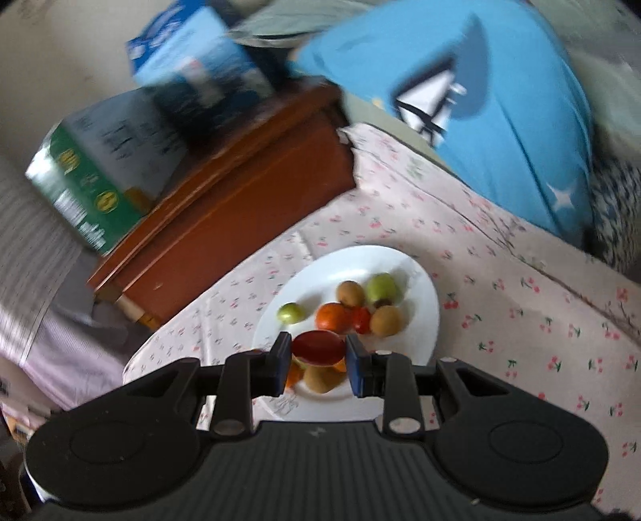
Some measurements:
Question: I want to know how far point (x=565, y=288) is from the camera.
Answer: 6.2 in

Question: Checking: how far is the dark red fruit at (x=318, y=348) from my camera right now?
Answer: 5.5 in

Question: Estimate how far from the lens point (x=65, y=209) is.
Answer: 12.6 in

Question: Camera distance of point (x=261, y=278)?
Answer: 16.7 in

Question: hey which is further back, point (x=460, y=67) or point (x=240, y=41)
Answer: Point (x=240, y=41)

Question: Checking: how far is point (x=199, y=381) from my camera right now?
Answer: 3.3 in

Question: What distance separates the dark red fruit at (x=318, y=348) from point (x=261, y=278)?
Answer: 11.7 in

